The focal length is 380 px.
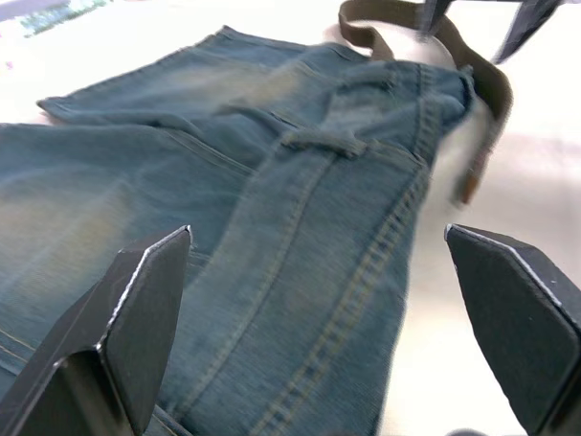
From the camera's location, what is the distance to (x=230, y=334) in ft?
0.616

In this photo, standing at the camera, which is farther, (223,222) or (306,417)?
(223,222)

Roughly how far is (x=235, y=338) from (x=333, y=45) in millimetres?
388

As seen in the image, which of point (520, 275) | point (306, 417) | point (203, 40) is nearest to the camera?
point (520, 275)

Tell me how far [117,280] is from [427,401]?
14.9 centimetres

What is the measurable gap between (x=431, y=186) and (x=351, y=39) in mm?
281

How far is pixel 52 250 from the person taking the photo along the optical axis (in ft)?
0.819

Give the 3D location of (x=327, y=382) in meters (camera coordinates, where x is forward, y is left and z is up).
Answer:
(0.168, -0.016, -0.072)

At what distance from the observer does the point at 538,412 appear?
6.8cm

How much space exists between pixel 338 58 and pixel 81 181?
0.298 metres

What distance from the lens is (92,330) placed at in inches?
2.40

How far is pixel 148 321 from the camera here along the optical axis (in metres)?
0.073

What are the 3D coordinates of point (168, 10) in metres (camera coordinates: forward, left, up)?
(0.643, 0.208, 0.355)

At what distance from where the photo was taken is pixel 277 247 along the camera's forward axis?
0.719 ft

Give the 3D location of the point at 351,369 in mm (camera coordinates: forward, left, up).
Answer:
(171, -27, -67)

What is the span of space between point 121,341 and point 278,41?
0.493 meters

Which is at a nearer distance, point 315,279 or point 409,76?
point 315,279

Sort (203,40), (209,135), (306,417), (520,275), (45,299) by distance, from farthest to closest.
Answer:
1. (203,40)
2. (209,135)
3. (45,299)
4. (306,417)
5. (520,275)

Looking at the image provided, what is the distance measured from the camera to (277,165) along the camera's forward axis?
10.07 inches

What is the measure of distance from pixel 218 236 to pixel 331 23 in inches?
17.15

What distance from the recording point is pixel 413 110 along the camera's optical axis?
27.4 centimetres

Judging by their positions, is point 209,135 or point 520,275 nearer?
point 520,275

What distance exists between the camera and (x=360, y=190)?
0.746 ft
